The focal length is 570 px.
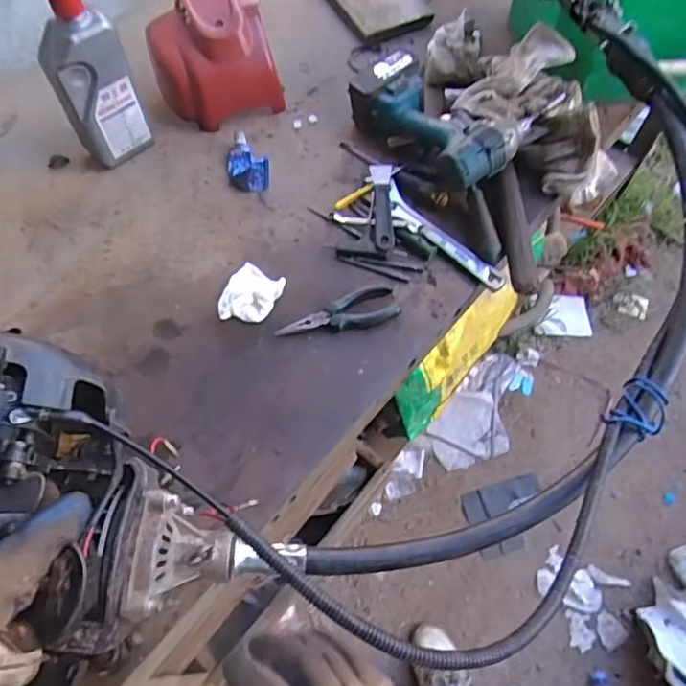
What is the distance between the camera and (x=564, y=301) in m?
1.676

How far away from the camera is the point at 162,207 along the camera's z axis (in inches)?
31.25

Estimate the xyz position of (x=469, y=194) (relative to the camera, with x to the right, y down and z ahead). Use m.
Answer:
(0.177, -0.208, 0.790)

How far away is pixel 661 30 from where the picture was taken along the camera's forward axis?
81.2 cm

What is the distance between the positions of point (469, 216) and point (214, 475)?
0.479 metres

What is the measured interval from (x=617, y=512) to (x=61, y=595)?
56.10 inches

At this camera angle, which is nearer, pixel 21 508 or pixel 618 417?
pixel 21 508

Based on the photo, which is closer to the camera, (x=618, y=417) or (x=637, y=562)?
(x=618, y=417)

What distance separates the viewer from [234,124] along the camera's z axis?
2.909 feet

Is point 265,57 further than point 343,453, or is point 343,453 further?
point 343,453

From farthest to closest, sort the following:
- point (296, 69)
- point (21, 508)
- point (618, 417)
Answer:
point (296, 69), point (618, 417), point (21, 508)

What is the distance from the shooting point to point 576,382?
160.6 centimetres

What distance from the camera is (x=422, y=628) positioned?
4.194ft

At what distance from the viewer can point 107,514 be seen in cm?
40.1

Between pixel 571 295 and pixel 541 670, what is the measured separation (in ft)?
3.394

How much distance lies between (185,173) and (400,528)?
991 mm

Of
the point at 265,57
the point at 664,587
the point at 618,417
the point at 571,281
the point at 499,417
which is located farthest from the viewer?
the point at 571,281

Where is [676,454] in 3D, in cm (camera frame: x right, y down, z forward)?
(87.9, 29.4, 149.0)

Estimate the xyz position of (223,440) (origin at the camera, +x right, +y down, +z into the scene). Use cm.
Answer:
(-13.4, 11.0, 63.8)

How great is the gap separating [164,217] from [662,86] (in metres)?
0.621

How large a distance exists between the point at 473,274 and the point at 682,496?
1099 mm

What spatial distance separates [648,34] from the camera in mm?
815

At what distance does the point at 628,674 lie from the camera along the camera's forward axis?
1.215m
